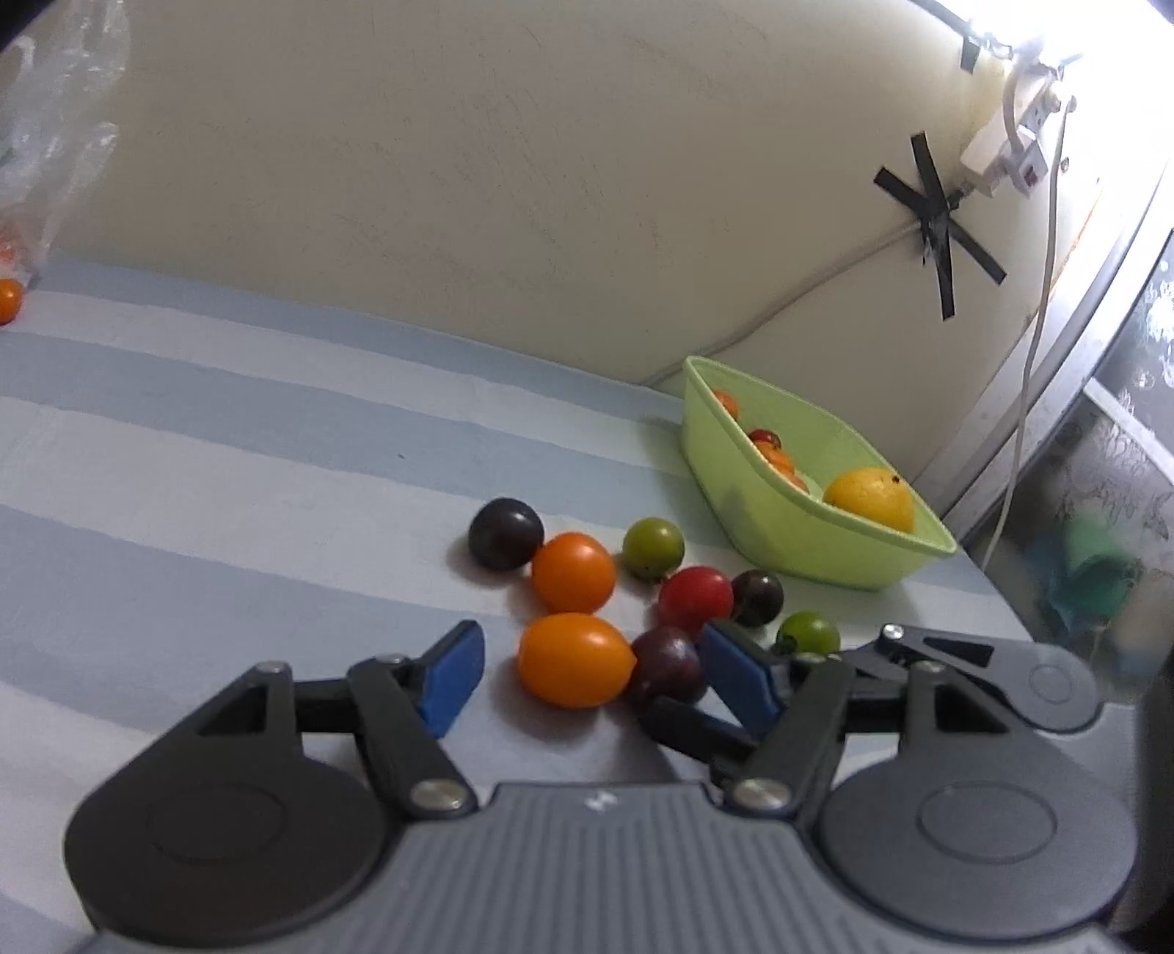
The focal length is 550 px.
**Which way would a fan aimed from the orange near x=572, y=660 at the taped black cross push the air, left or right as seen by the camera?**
right

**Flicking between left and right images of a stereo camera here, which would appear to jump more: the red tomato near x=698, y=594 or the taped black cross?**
the red tomato

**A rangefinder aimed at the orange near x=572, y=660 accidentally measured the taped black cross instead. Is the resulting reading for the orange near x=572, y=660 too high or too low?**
too high

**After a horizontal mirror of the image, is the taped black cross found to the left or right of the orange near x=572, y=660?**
left

